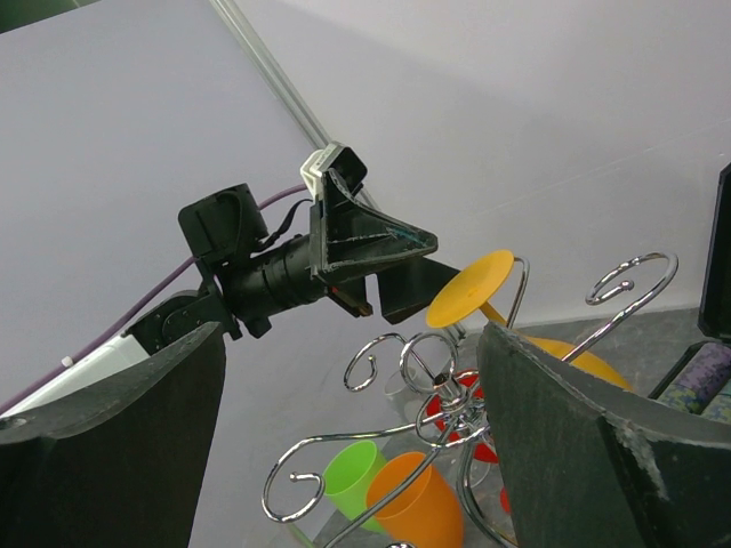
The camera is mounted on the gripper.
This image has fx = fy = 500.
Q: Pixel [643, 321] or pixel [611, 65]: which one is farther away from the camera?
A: pixel [643, 321]
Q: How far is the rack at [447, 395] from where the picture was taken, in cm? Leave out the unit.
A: 26.6
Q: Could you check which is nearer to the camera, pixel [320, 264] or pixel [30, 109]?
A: pixel [320, 264]
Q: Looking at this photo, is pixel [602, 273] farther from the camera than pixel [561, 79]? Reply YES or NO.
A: YES
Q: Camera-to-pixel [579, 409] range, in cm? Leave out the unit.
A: 8.4
